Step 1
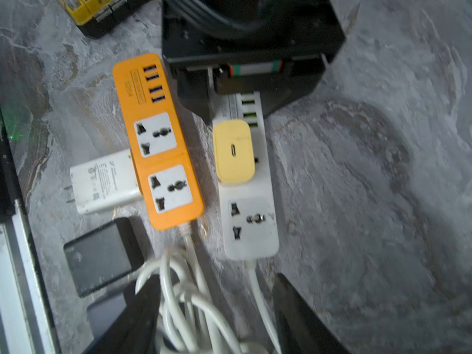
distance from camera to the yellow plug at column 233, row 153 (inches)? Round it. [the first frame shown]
approximately 6 inches

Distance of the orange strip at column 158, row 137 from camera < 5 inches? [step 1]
no

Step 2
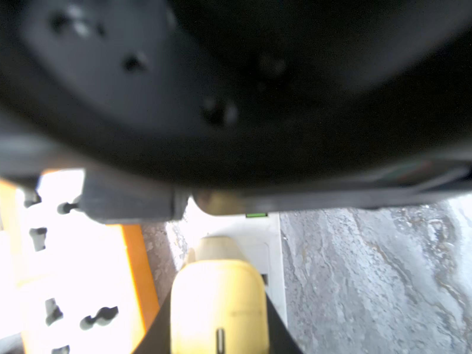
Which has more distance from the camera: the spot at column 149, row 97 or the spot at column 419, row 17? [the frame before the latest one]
the spot at column 419, row 17

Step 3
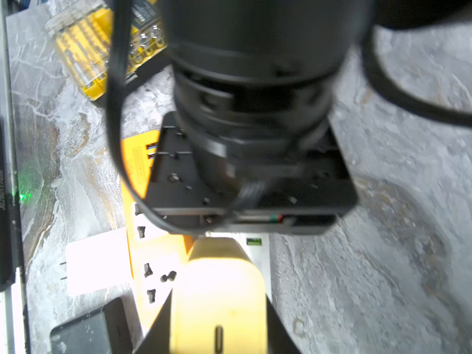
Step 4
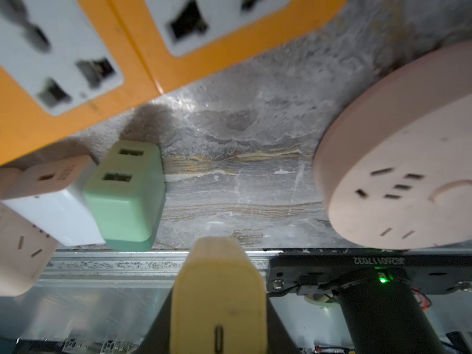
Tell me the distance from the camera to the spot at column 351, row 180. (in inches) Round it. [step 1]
approximately 9 inches

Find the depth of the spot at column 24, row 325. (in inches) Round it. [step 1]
approximately 7 inches

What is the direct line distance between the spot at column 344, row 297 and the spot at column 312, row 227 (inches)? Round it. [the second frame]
approximately 2 inches

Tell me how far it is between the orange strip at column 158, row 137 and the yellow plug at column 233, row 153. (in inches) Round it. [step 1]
approximately 3 inches

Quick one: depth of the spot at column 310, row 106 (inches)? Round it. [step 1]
approximately 9 inches

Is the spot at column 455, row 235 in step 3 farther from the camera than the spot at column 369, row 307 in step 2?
yes

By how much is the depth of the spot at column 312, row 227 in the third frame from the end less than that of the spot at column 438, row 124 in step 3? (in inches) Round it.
3 inches

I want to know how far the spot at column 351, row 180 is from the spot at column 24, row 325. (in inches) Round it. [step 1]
approximately 14 inches

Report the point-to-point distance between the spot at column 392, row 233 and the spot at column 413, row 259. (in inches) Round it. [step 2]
approximately 1 inch

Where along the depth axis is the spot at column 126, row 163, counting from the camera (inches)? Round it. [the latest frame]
approximately 4 inches

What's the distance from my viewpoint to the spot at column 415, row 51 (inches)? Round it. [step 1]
approximately 10 inches

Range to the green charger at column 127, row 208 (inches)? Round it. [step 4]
approximately 3 inches

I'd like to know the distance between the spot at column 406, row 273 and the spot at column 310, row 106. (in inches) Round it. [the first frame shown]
approximately 8 inches

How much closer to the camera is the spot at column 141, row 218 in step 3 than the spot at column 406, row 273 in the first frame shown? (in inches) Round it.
2 inches

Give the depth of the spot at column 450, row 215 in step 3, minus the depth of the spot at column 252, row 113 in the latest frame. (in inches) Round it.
4 inches

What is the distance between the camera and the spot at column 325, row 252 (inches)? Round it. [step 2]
approximately 6 inches

